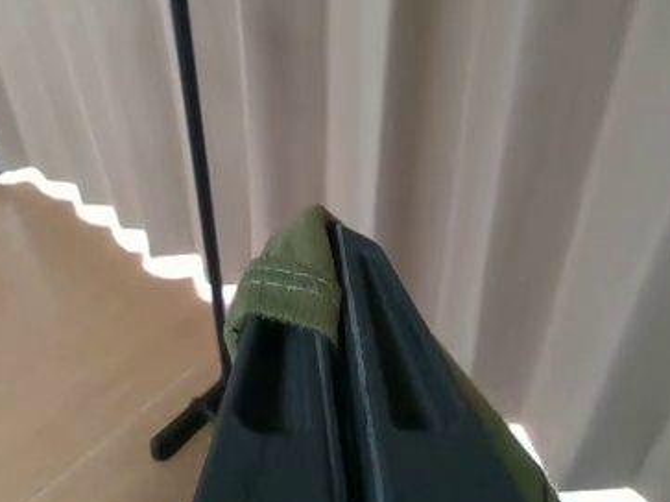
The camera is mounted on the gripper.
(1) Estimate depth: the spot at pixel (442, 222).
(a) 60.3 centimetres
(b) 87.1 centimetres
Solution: b
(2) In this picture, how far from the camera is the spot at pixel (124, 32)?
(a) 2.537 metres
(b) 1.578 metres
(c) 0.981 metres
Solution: c
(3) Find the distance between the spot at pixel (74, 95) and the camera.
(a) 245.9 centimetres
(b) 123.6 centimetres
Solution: b
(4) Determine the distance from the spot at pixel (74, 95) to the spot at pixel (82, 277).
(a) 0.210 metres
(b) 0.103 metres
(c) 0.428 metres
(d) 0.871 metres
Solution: c
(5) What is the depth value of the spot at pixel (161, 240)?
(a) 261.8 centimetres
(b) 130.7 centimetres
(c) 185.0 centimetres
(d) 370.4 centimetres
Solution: b
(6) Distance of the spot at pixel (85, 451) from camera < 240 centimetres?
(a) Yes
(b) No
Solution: a
